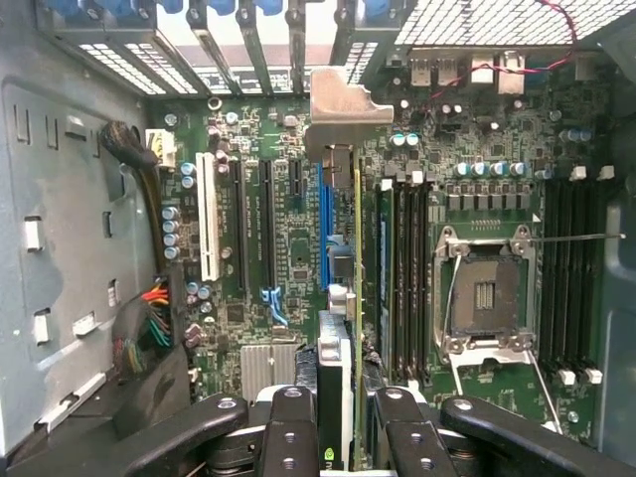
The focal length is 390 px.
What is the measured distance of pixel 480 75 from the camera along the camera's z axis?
0.24m

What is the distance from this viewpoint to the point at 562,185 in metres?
0.27

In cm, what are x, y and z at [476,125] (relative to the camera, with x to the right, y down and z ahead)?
(11.2, -8.2, 27.3)

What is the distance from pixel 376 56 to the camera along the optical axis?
19.3cm

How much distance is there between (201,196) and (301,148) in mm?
75

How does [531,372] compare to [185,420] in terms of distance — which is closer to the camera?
[185,420]

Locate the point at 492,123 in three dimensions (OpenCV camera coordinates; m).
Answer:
(0.118, -0.080, 0.262)

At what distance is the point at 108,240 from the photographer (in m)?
0.21

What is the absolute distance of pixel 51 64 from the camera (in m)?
0.17

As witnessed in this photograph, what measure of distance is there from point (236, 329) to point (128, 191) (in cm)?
12.0

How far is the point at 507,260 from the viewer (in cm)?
28.3

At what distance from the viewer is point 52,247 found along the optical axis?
0.546 feet

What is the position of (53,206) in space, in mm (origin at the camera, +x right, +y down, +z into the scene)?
(-114, -16, 168)

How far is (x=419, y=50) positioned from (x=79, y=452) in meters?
0.27

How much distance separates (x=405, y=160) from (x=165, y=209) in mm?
169

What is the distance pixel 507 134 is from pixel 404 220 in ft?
0.31

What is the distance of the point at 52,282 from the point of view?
166 mm

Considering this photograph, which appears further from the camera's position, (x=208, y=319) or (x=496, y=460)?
(x=208, y=319)

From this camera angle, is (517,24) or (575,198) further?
(575,198)

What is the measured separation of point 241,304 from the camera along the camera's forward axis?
280 millimetres

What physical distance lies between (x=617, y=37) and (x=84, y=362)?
1.077 feet

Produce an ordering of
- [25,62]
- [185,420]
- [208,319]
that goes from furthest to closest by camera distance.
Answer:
[208,319]
[25,62]
[185,420]

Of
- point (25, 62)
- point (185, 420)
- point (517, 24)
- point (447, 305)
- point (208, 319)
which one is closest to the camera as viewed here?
point (185, 420)
